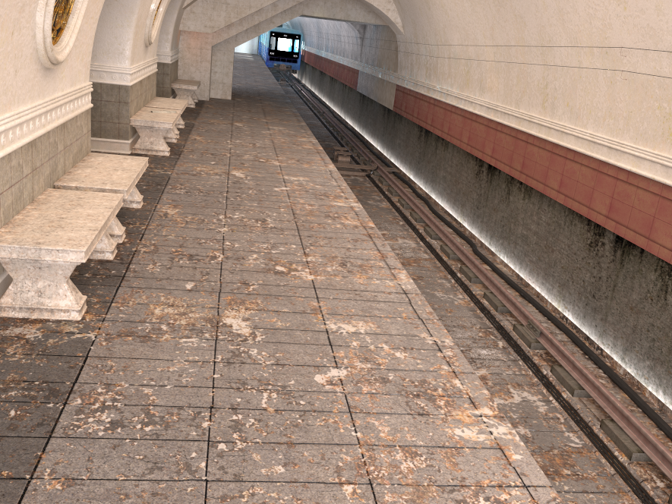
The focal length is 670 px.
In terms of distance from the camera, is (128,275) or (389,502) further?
(128,275)

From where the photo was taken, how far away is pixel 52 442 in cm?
314

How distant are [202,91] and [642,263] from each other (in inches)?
522

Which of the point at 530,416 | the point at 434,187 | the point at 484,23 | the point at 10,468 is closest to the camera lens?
the point at 10,468

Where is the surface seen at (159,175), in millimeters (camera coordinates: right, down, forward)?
(-2284, -989, 8706)

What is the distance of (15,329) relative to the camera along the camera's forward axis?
419 centimetres

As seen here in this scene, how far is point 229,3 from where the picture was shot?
16.3m

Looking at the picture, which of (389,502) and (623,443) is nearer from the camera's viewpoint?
(389,502)

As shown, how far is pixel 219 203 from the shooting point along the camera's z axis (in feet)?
25.2

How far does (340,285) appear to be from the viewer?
5595mm

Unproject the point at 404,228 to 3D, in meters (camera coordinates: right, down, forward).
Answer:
(1.21, -0.41, 12.01)

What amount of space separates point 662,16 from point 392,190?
812 cm

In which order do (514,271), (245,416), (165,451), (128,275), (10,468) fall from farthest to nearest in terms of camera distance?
(514,271)
(128,275)
(245,416)
(165,451)
(10,468)

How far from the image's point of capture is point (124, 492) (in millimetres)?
2868

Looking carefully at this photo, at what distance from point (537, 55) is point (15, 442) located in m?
8.11

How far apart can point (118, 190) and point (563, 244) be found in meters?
5.48

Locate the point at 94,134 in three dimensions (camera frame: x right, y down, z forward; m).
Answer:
(-3.49, -1.69, 9.70)

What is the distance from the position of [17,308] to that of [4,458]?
1.56 meters

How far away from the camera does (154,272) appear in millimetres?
5386

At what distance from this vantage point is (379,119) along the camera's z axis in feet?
64.6

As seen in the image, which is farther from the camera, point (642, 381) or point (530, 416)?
point (642, 381)

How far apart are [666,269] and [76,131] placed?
5.83 meters

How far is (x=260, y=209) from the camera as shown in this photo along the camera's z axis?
7644mm
